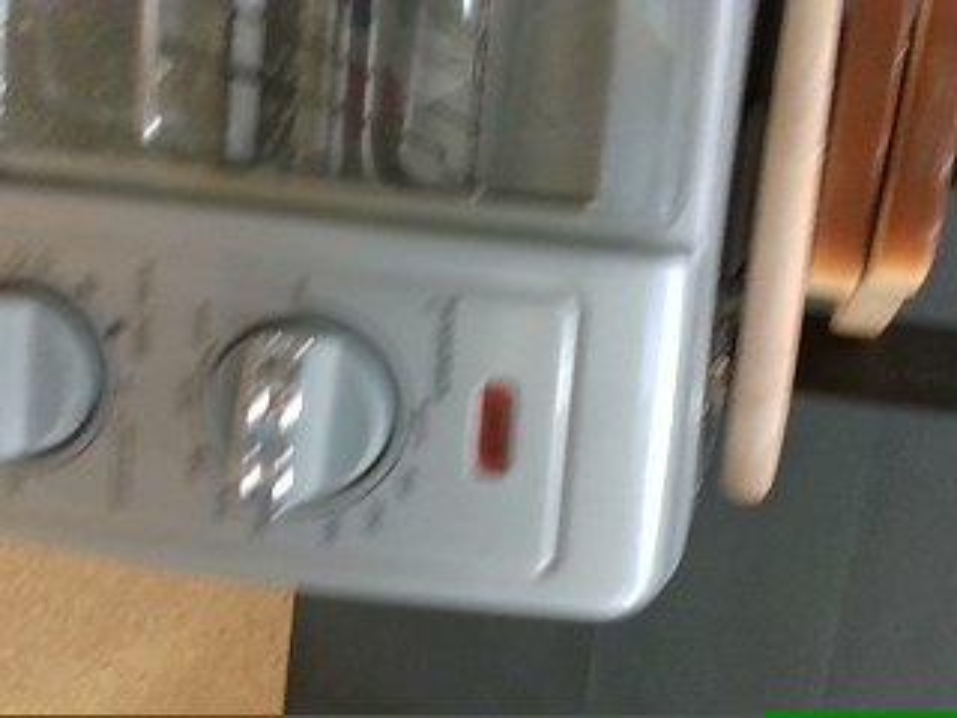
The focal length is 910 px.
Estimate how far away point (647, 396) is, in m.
0.181
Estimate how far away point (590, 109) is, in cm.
18.2
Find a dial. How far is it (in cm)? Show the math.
Pixel: (52, 354)
Opposite edges: (52, 294), (52, 453)
Span in pixels = 453 - 294 = 159 px
Real span: about 3.3 cm
Distance from the camera = focal length * real span / span in pixels = 910 * 3.3 / 159 = 18.9 cm
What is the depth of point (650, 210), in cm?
18.1
